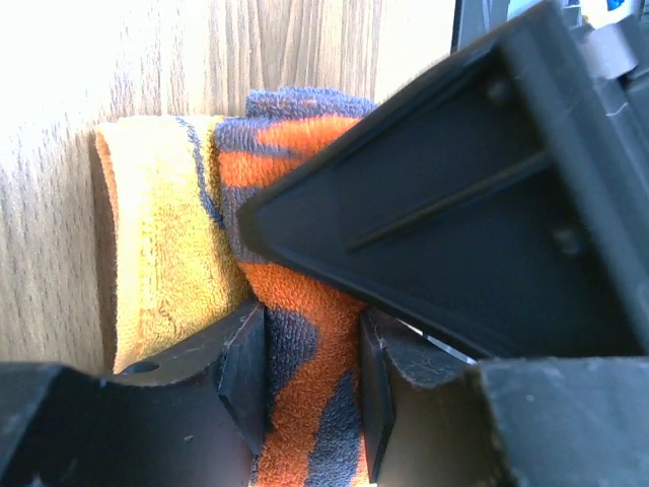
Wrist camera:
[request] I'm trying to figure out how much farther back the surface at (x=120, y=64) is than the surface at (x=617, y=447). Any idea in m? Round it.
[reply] 0.07 meters.
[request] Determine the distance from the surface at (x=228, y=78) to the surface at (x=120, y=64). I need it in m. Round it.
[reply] 0.04 meters.
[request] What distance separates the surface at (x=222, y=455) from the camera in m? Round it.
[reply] 0.08 meters.
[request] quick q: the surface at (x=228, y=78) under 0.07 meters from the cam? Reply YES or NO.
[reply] NO.
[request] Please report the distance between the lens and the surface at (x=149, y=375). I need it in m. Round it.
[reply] 0.07 meters.
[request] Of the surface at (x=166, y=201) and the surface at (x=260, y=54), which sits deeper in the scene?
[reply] The surface at (x=260, y=54).
